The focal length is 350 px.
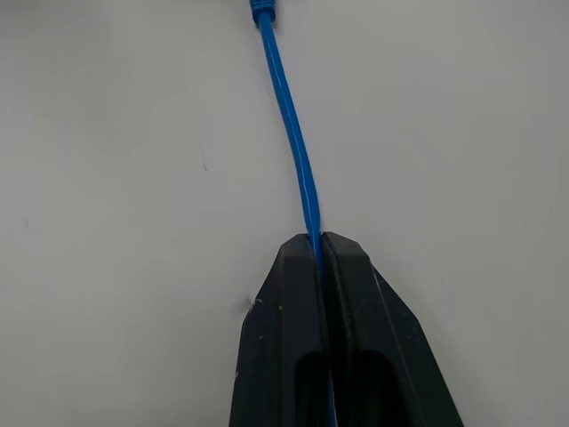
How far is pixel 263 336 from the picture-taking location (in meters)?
0.06

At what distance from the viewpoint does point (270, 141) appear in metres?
0.11

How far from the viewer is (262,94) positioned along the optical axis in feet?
0.39

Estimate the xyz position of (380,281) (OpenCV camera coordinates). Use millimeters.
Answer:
(21, 14, 74)

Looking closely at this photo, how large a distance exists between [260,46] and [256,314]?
9.7 centimetres

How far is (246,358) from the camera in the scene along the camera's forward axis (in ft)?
0.19

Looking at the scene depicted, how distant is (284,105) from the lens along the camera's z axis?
0.11 meters

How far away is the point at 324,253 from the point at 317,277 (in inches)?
0.55

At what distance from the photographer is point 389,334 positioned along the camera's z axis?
0.196ft

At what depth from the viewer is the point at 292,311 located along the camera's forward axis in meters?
0.06

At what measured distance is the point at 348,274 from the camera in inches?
2.83

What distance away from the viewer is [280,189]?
0.354ft

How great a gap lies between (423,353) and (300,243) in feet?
0.12

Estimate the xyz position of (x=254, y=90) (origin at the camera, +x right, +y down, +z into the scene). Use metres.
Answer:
(-0.008, -0.041, 0.118)

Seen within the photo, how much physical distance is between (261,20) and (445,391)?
11.7 centimetres

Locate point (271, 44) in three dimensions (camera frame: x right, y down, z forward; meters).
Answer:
(-0.002, -0.053, 0.110)
